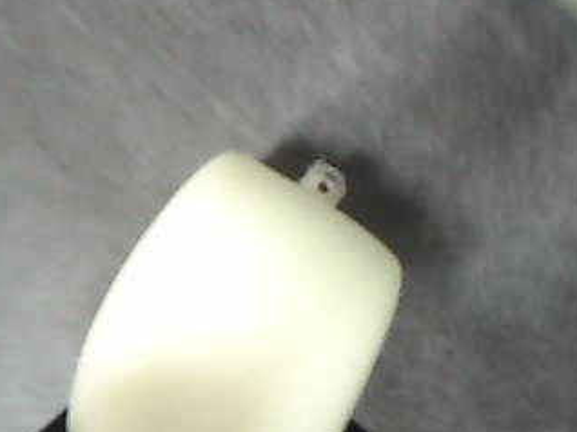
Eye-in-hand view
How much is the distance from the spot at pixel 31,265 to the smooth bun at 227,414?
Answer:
0.069 m
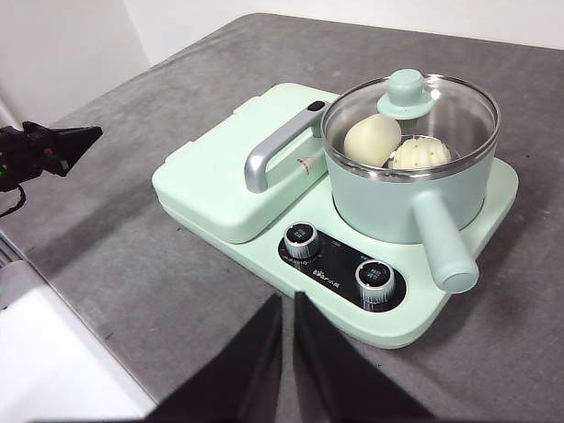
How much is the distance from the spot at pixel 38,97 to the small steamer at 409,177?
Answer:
1.454 m
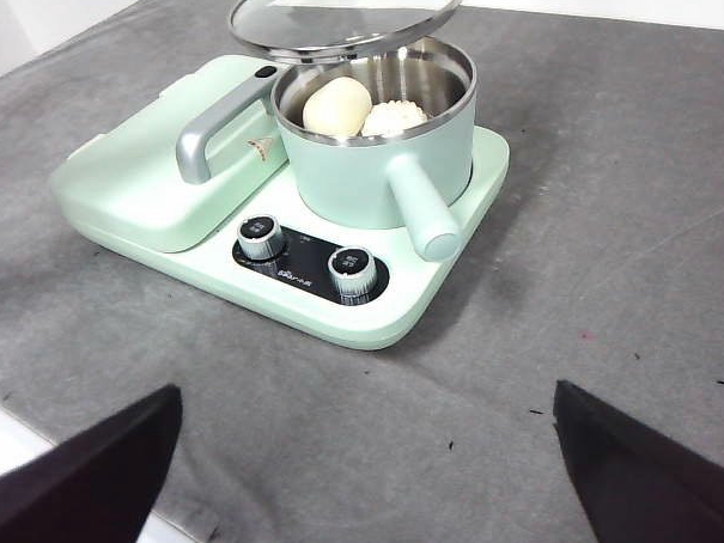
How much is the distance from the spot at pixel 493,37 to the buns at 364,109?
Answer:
0.392 m
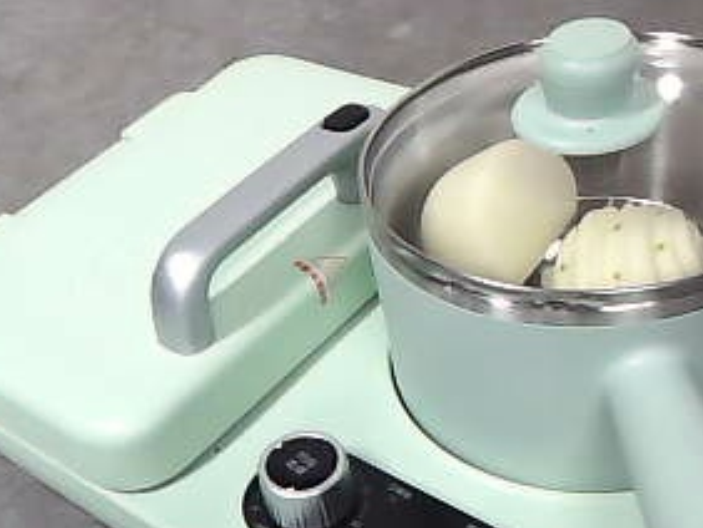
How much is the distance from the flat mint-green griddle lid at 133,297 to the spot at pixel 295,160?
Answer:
0.086 m
